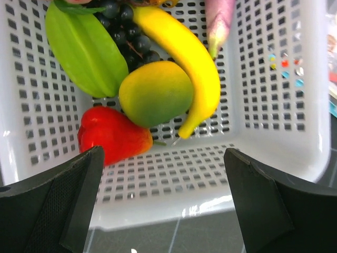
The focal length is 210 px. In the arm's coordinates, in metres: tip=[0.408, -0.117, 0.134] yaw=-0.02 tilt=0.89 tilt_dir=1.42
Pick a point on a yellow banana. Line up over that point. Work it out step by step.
Yellow banana: at (184, 58)
Going straight down, the gripper lands at: (153, 143)
Error right in the picture ≈ 0.031 m
Error up in the picture ≈ 0.094 m
Picture right, in the arm's axes = (cos(yaw), sin(yaw)) = (cos(-0.02), sin(-0.02)) = (1.000, -0.020)
Picture up, in the arm's axes = (-sin(yaw), cos(yaw)) = (0.020, 1.000)
Move = error right × picture right + error up × picture up = 0.031 × (1.000, -0.020) + 0.094 × (0.020, 1.000) = (0.033, 0.093) m
Goal = tip + move = (0.408, -0.117) + (0.033, 0.093) = (0.441, -0.024) m
Distance to move = √(0.033² + 0.093²) = 0.099 m
Lined up to begin with (within 0.02 m)? 0.099 ≥ 0.02, so no
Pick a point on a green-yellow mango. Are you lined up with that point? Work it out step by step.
Green-yellow mango: at (155, 92)
Going straight down, the gripper lands at: (153, 143)
Error right in the picture ≈ -0.003 m
Error up in the picture ≈ 0.050 m
Picture right, in the arm's axes = (cos(yaw), sin(yaw)) = (cos(-0.02), sin(-0.02)) = (1.000, -0.020)
Picture up, in the arm's axes = (-sin(yaw), cos(yaw)) = (0.020, 1.000)
Move = error right × picture right + error up × picture up = -0.003 × (1.000, -0.020) + 0.050 × (0.020, 1.000) = (-0.002, 0.050) m
Goal = tip + move = (0.408, -0.117) + (-0.002, 0.050) = (0.406, -0.067) m
Distance to move = √((-0.002)² + 0.050²) = 0.050 m
Lined up (within 0.02 m)? 0.050 ≥ 0.02, so no
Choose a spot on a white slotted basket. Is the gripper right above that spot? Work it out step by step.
White slotted basket: at (263, 79)
Going straight down, the gripper lands at: (153, 143)
Error right in the picture ≈ 0.110 m
Error up in the picture ≈ 0.068 m
Picture right, in the arm's axes = (cos(yaw), sin(yaw)) = (cos(-0.02), sin(-0.02)) = (1.000, -0.020)
Picture up, in the arm's axes = (-sin(yaw), cos(yaw)) = (0.020, 1.000)
Move = error right × picture right + error up × picture up = 0.110 × (1.000, -0.020) + 0.068 × (0.020, 1.000) = (0.111, 0.066) m
Goal = tip + move = (0.408, -0.117) + (0.111, 0.066) = (0.519, -0.051) m
Distance to move = √(0.111² + 0.066²) = 0.129 m
Lined up (within 0.02 m)? 0.129 ≥ 0.02, so no
